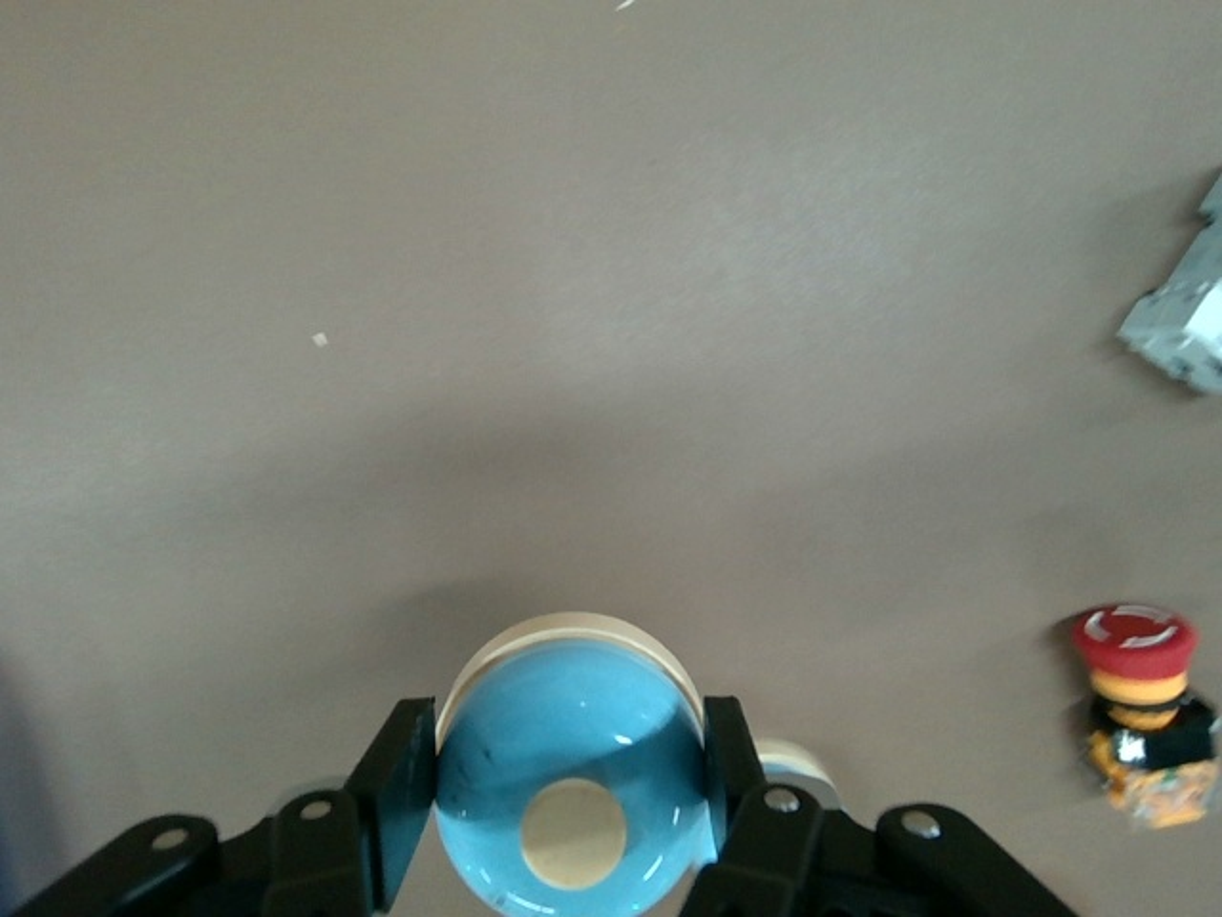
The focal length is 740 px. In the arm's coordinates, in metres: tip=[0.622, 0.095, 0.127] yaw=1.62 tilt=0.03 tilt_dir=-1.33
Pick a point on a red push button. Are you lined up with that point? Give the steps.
Red push button: at (1142, 709)
Spot straight below the gripper: (566, 730)
Gap right in the picture ~ 0.203 m
Gap up in the picture ~ -0.049 m, after correcting for the viewing angle (in raw pixels, the point is above the landing spot)
Picture right, in the arm's axes = (cos(yaw), sin(yaw)) = (cos(1.62), sin(1.62)) = (-0.049, 0.999)
Picture up, in the arm's axes = (-sin(yaw), cos(yaw)) = (-0.999, -0.049)
Move = gap right * picture right + gap up * picture up = 0.203 * (-0.049, 0.999) + (-0.049) * (-0.999, -0.049) = (0.039, 0.205) m
Target = tip + move = (0.622, 0.095) + (0.039, 0.205) = (0.661, 0.300) m
Distance to move = sqrt(0.039**2 + 0.205**2) = 0.209 m
Lined up (within 0.02 m)? 0.209 >= 0.02, so no
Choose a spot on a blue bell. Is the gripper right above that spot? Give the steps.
Blue bell: at (568, 768)
Spot straight below the gripper: (566, 730)
Gap right in the picture ~ 0.003 m
Gap up in the picture ~ 0.008 m, after correcting for the viewing angle (in raw pixels, the point is below the landing spot)
Picture right, in the arm's axes = (cos(yaw), sin(yaw)) = (cos(1.62), sin(1.62)) = (-0.049, 0.999)
Picture up, in the arm's axes = (-sin(yaw), cos(yaw)) = (-0.999, -0.049)
Move = gap right * picture right + gap up * picture up = 0.003 * (-0.049, 0.999) + 0.008 * (-0.999, -0.049) = (-0.008, 0.003) m
Target = tip + move = (0.622, 0.095) + (-0.008, 0.003) = (0.614, 0.098) m
Distance to move = sqrt((-0.008)**2 + 0.003**2) = 0.009 m
Lined up (within 0.02 m)? 0.009 < 0.02, so yes
